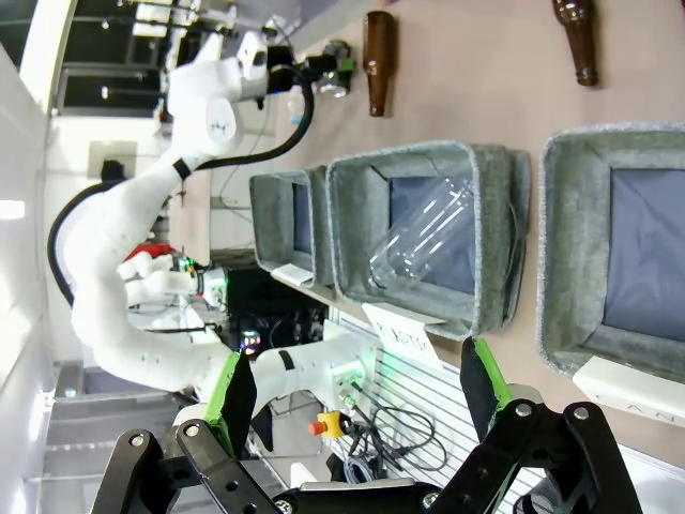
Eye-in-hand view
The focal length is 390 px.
The distance between the camera and point 459,41 comes out to 0.49 meters.
Of point 140,121 and point 556,304, the more distant from the viewpoint is point 140,121.
Relative to the camera, point 198,187 sits at a depth of 1.87 meters.
In this image, the depth of point 40,345 is roughly 3.56 meters.
The depth of point 581,321 is 0.36 meters.
